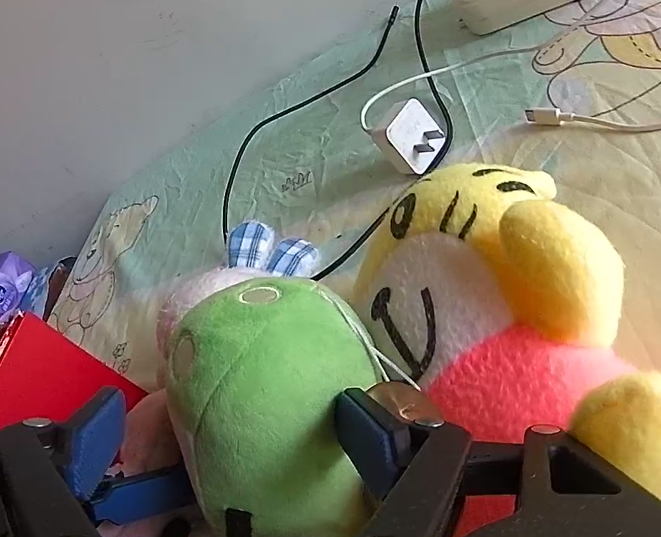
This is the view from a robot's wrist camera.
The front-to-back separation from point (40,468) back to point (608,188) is 0.16 meters.
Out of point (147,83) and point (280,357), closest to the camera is point (280,357).
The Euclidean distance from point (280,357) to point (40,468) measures 0.07 meters.
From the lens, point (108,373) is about 0.28 meters away.
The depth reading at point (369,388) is 0.13 meters.
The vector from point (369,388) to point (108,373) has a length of 0.20 meters.
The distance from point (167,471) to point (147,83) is 0.53 meters.
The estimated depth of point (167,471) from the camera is 0.18 meters.
